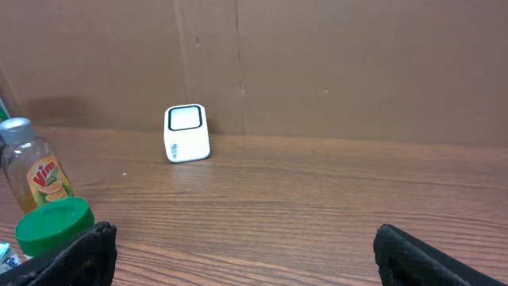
Prompt: how much left or right till im lined up with the green-lidded jar seen at 62,218
Roughly is fine.
Response: Left by 20 centimeters.

Prompt: Determine if the end effector, advanced 10 centimeters along its pointing direction, would still be short of the green-lidded jar seen at 62,218. Yes or no?
Response: Yes.

